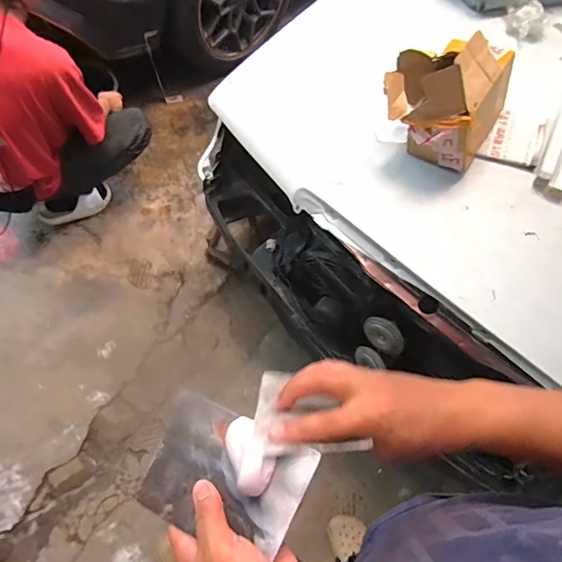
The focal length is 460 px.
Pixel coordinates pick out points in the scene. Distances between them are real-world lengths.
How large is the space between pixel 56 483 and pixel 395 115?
55.33 inches

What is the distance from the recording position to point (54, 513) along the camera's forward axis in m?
1.394

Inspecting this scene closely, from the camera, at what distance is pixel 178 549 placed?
35.9cm

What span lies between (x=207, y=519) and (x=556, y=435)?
0.934 feet

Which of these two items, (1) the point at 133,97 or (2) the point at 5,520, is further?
(1) the point at 133,97

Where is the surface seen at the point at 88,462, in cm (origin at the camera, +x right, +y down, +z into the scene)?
(-59.4, 56.4, 146.4)

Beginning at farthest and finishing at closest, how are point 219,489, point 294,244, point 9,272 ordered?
1. point 9,272
2. point 294,244
3. point 219,489

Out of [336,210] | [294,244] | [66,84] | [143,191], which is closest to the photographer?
[336,210]

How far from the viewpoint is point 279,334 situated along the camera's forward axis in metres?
1.619

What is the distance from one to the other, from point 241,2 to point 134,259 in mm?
1301

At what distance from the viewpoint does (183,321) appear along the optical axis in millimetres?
1678

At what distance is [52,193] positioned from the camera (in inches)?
64.53

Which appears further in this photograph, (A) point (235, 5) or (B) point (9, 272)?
(A) point (235, 5)

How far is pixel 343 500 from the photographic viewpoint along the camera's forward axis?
1.413 m

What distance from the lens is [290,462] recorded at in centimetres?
36.5

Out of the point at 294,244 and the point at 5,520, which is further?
the point at 5,520

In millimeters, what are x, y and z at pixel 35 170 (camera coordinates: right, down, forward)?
(-783, -354, 1507)

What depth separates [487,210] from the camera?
859mm

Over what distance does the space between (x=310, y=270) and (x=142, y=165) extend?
1.281m

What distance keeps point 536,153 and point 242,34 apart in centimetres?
181.2

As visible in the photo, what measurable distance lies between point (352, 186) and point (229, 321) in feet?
2.931

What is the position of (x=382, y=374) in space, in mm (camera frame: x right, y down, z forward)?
(91, 83, 412)

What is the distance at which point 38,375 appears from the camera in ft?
5.245
